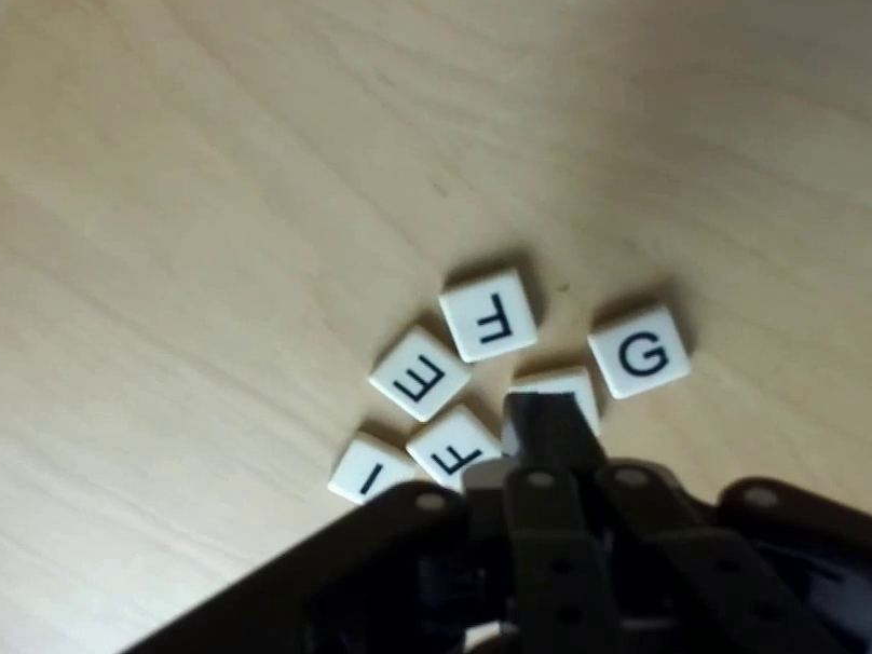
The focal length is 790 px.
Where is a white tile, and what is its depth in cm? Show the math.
Position in the image: (486, 307)
Edges: (450, 330), (527, 304)
Apparent size = √((527 - 450)² + (330 - 304)²) = 81 px
True size ≈ 1.9 cm
Depth = focal length · true size / apparent size = 790 · 1.9 / 81 = 18.5 cm
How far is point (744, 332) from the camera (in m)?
0.182
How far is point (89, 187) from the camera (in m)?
0.181
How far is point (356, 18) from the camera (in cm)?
16.0
